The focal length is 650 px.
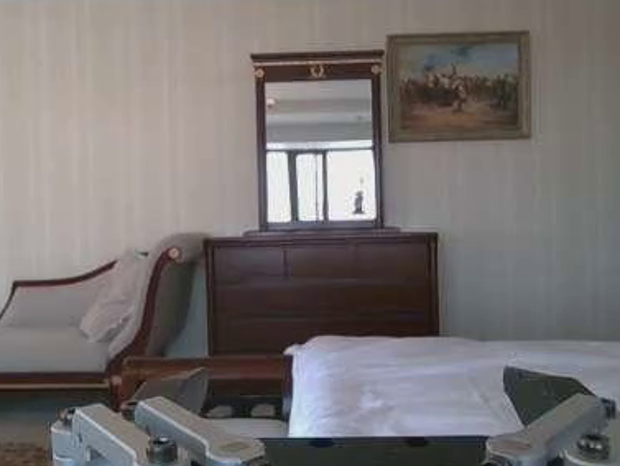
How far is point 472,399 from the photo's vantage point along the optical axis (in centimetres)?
113.2

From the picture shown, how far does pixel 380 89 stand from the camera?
142.51 inches

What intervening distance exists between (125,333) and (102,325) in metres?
0.230

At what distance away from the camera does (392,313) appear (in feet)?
10.423

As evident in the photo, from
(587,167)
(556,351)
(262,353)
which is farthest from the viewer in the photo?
(587,167)

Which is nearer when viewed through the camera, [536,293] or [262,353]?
[262,353]

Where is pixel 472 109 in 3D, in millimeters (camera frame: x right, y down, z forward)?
(920, -697, 3626)

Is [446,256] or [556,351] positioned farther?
[446,256]

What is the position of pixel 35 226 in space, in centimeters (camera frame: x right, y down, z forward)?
(-156.9, -3.9, 372.0)

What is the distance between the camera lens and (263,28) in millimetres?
3666

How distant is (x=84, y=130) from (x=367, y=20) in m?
1.725

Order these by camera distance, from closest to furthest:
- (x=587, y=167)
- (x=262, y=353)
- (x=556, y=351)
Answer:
1. (x=556, y=351)
2. (x=262, y=353)
3. (x=587, y=167)

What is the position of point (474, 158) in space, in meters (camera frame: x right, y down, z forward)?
(0.932, -0.420, 3.642)

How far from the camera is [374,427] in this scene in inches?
41.21

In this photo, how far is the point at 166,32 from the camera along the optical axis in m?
3.681

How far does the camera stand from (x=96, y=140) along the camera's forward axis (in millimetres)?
3703

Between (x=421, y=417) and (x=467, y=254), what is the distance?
8.840 ft

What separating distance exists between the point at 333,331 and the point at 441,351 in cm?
168.1

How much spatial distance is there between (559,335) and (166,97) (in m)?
2.608

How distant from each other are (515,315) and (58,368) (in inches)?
95.40

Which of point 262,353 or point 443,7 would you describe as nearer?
point 262,353

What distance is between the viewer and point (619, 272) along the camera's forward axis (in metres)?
3.627

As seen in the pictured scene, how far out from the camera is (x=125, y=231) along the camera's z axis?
3.708m
